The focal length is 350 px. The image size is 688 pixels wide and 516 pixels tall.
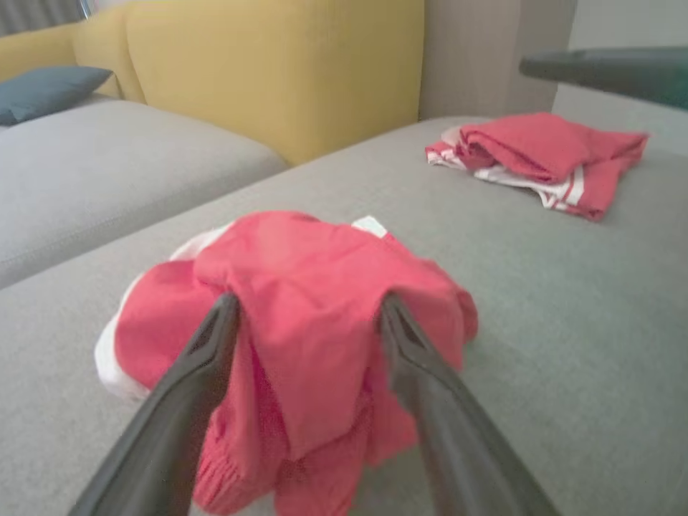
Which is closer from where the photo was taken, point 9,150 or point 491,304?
point 491,304

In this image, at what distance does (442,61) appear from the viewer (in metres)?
0.767

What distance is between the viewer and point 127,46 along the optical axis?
128.0 centimetres

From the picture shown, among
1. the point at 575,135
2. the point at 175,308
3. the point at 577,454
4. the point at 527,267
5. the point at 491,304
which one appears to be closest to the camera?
the point at 175,308

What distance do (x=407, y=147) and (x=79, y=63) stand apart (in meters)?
2.528

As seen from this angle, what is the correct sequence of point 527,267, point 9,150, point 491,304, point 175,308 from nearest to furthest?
point 175,308
point 491,304
point 527,267
point 9,150

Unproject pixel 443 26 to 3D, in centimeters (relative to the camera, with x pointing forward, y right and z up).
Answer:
(73.6, 20.0, 46.6)

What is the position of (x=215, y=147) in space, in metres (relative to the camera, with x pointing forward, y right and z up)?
(0.677, -0.254, 0.220)

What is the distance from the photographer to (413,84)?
776 mm

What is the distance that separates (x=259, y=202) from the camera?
403 mm

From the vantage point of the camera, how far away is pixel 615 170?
395 mm

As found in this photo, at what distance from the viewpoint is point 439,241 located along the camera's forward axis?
314mm

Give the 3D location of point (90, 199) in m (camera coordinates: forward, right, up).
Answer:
(0.523, -0.409, 0.096)

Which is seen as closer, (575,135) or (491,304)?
(491,304)

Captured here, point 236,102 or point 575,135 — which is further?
point 236,102

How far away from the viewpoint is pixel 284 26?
0.607m

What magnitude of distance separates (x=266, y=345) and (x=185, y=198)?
55.2 centimetres

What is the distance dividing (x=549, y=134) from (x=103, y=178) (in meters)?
0.660

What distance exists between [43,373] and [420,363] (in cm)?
26.6

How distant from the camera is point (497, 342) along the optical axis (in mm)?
234

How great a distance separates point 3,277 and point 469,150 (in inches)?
24.95

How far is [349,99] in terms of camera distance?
668 mm

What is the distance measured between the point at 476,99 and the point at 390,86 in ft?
0.612
